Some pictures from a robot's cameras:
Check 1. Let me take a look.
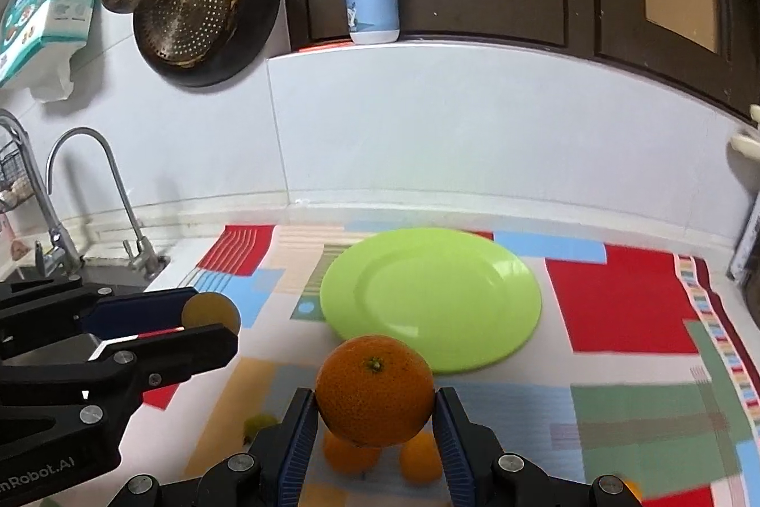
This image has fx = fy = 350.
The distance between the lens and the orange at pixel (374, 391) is 10.1 cm.
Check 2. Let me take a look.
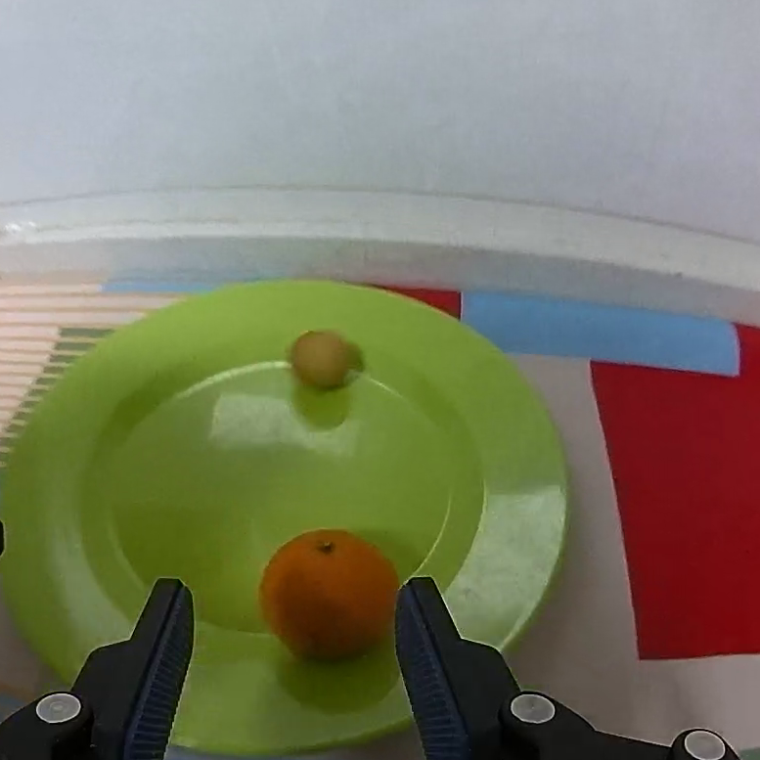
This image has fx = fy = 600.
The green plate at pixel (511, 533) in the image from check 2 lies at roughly 19.6 cm from the camera.
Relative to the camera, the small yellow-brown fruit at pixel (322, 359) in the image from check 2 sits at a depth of 25.7 cm.
